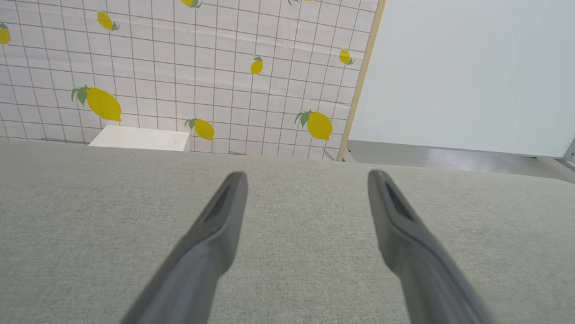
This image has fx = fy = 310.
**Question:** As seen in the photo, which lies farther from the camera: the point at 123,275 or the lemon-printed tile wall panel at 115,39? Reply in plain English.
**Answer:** The lemon-printed tile wall panel at 115,39 lies farther out.

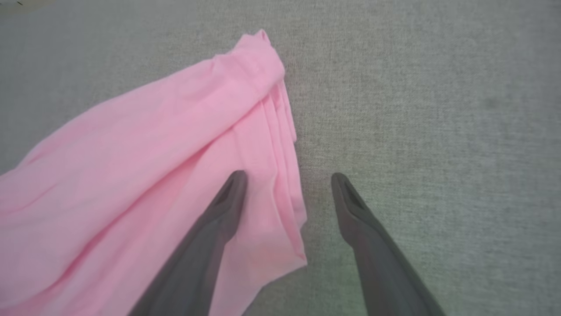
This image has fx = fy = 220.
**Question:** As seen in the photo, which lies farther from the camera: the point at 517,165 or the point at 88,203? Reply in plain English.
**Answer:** The point at 88,203 lies farther out.

